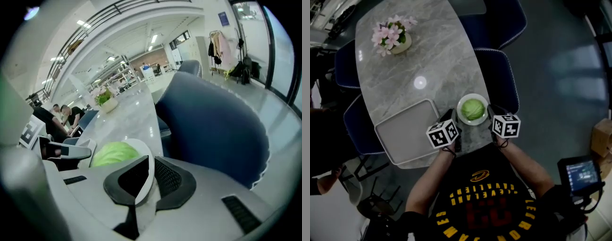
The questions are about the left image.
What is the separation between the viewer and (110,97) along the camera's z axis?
1.524ft

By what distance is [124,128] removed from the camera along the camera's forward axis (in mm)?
246

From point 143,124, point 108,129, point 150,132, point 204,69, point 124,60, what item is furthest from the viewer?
point 204,69

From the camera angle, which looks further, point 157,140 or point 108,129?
point 108,129

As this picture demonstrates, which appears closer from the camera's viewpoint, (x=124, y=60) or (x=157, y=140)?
(x=157, y=140)

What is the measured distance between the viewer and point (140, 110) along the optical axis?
292 mm

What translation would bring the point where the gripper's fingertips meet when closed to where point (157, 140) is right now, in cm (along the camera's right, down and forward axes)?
(1.9, -1.0, 5.2)

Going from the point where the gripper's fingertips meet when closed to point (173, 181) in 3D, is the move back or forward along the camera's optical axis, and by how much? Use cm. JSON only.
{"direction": "back", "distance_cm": 4.5}

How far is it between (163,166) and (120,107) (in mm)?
452

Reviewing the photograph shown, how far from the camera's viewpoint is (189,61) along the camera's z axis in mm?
345

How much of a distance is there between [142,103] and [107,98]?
1.010 feet

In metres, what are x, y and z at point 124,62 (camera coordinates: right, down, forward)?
(-0.904, -1.991, 1.873)

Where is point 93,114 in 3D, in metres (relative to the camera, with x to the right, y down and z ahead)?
(-0.725, -0.086, 0.738)

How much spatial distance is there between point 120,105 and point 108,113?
10.7cm

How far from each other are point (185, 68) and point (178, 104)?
42.2cm

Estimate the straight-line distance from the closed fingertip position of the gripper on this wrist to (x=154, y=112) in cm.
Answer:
15.9

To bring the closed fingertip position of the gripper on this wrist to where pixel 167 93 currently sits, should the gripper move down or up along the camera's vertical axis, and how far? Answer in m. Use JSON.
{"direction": "up", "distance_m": 0.159}

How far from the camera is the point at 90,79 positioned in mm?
1895

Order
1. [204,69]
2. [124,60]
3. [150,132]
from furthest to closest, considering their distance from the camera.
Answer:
[204,69] > [124,60] > [150,132]

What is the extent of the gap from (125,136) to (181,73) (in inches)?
9.82

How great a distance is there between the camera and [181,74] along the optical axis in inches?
6.53

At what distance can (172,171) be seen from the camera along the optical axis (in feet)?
0.215

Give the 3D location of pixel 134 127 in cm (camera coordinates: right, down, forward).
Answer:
(-5.2, 1.7, 22.4)

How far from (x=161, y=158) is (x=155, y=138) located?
0.071 meters

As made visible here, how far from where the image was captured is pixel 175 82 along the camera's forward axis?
0.636 ft

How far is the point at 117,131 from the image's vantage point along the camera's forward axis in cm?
24.7

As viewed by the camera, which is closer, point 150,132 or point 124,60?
point 150,132
